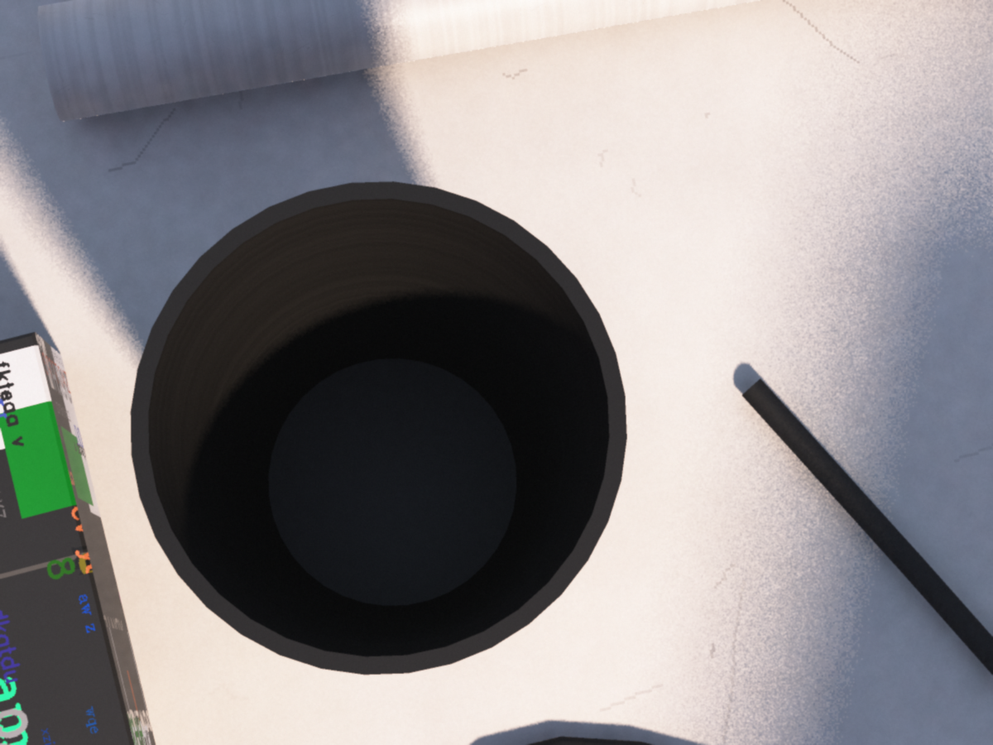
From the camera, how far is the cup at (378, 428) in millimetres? About 505 millimeters from the camera.
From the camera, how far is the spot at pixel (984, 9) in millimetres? About 525 millimeters from the camera.
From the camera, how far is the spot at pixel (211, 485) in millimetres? About 445 millimeters from the camera.
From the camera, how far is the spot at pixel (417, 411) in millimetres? About 506 millimeters from the camera.
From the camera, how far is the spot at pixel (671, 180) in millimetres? About 518 millimeters from the camera.
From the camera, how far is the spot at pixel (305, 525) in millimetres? About 502 millimeters from the camera.
